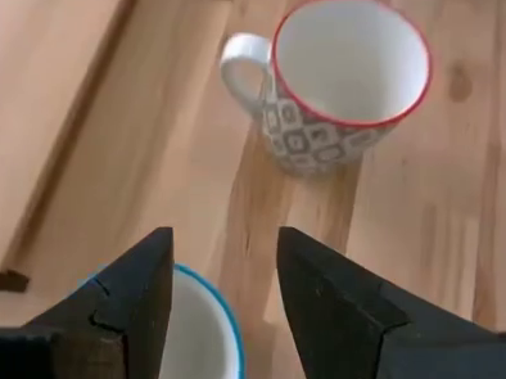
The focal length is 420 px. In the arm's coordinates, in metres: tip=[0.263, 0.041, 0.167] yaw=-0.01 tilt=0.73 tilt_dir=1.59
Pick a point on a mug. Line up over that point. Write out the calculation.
Mug: at (346, 61)
Going straight down, the gripper lands at: (218, 304)
Offset right in the image ≈ 0.082 m
Offset up in the image ≈ 0.139 m
Image right, in the arm's axes = (cos(yaw), sin(yaw)) = (cos(-0.01), sin(-0.01)) = (1.000, -0.010)
Image up, in the arm's axes = (-sin(yaw), cos(yaw)) = (0.010, 1.000)
Move = offset right × image right + offset up × image up = 0.082 × (1.000, -0.010) + 0.139 × (0.010, 1.000) = (0.083, 0.138) m
New position = tip + move = (0.263, 0.041) + (0.083, 0.138) = (0.346, 0.179) m
Length of the move = √(0.083² + 0.138²) = 0.161 m
Lined up to begin with (within 0.02 m)? 0.161 ≥ 0.02, so no
